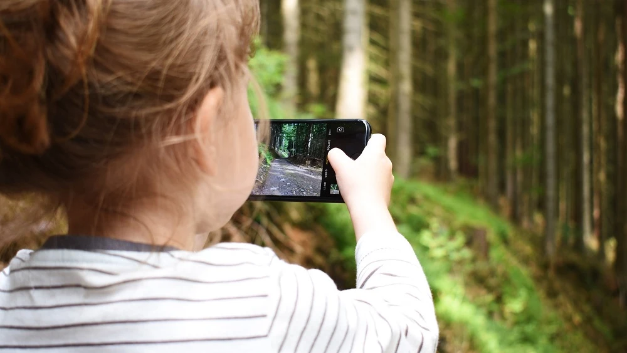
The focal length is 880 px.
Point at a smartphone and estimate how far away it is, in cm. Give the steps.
Position in the image: (306, 159)
Edges: (249, 197), (367, 121)
Size in the image = √((367 − 249)² + (197 − 121)²) = 140 px
Actual size ≈ 11.8 cm
Distance from the camera = focal length × actual size / size in the image = 880 × 11.8 / 140 = 74.2 cm
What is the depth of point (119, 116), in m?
0.560
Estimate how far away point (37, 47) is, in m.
0.542
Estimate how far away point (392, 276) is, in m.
0.642
